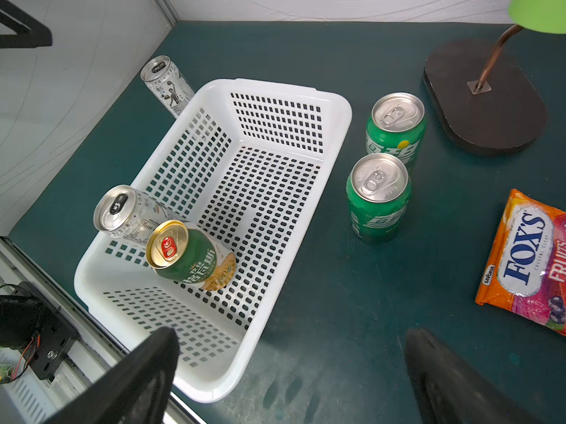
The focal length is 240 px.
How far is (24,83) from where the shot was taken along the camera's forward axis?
0.522m

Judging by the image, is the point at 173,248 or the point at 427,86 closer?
the point at 173,248

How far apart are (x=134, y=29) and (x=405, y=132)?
79.7cm

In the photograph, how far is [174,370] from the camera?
0.095m

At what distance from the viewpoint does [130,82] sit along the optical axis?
2.285 ft

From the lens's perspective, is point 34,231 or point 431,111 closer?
point 431,111

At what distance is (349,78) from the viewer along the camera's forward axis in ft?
1.553

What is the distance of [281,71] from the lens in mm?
537

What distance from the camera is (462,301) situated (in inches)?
11.02

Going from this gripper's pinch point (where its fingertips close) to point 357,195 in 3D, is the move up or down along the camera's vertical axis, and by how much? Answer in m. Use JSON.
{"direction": "up", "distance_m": 0.065}

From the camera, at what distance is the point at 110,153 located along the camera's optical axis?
57.8 cm

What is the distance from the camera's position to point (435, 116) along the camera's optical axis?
1.275 ft

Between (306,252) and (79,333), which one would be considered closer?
(306,252)

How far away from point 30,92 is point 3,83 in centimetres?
4.3

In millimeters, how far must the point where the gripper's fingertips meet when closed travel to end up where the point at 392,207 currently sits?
194

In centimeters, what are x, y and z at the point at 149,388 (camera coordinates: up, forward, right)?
(-5.6, 8.2, -4.5)

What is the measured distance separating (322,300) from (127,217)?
10.01 inches

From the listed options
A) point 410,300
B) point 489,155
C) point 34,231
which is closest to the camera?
point 410,300

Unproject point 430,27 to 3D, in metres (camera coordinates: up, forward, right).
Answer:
(0.348, 0.471, 0.298)

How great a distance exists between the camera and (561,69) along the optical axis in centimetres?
36.3

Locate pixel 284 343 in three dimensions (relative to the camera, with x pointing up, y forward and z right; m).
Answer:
(-0.159, 0.311, 0.003)

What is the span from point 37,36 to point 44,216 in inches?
18.71

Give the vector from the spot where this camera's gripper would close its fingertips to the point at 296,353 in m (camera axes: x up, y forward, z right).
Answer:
(-0.117, 0.208, 0.016)

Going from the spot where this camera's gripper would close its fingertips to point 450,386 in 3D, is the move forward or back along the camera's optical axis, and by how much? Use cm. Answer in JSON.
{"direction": "back", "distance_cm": 2.5}

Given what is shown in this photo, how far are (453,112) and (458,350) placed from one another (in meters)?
0.311

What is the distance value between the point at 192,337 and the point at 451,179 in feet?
1.299

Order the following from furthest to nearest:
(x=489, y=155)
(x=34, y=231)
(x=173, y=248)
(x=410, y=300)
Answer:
(x=34, y=231), (x=489, y=155), (x=410, y=300), (x=173, y=248)
